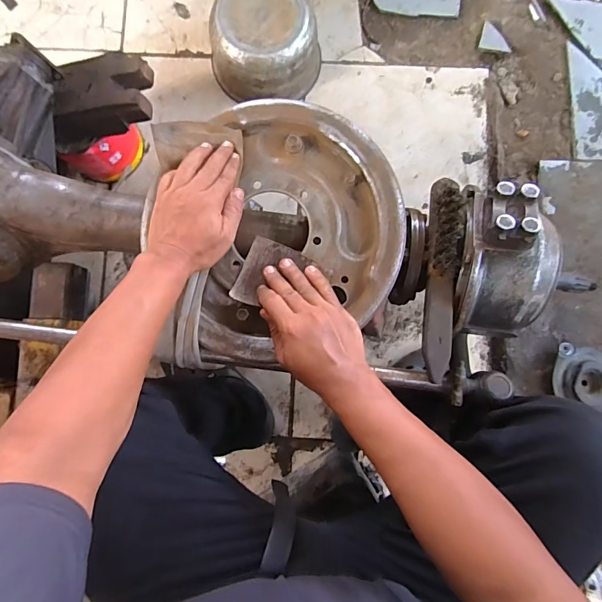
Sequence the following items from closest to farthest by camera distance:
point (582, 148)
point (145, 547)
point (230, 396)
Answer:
point (145, 547)
point (230, 396)
point (582, 148)

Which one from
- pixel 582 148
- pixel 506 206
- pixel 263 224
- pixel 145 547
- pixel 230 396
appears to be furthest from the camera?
pixel 582 148

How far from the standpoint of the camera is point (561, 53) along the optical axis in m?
0.845

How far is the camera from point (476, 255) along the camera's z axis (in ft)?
1.415

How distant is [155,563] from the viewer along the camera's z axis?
0.368m

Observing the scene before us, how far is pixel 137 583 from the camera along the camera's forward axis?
0.359 meters

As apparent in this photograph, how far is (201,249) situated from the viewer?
0.422 metres

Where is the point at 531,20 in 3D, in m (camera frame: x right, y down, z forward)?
(0.500, -0.608, 0.859)

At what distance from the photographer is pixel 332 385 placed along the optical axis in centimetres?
38.6

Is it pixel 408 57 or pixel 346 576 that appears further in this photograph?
pixel 408 57

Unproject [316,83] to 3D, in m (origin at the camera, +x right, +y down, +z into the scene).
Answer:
(0.032, -0.471, 0.858)

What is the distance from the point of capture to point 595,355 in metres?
0.754

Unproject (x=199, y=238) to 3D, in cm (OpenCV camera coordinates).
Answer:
(-10.7, -6.6, 41.8)

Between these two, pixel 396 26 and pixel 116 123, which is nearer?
pixel 116 123

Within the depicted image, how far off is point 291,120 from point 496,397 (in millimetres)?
394

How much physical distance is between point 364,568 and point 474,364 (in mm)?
507

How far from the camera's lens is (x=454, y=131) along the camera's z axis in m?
0.842

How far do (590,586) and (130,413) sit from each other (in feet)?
2.768

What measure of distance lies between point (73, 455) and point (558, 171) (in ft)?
3.125

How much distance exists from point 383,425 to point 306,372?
88mm

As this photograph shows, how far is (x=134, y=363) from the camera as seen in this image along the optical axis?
13.71 inches

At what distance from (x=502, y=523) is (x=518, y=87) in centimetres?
90.0

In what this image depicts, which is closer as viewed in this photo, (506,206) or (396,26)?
(506,206)
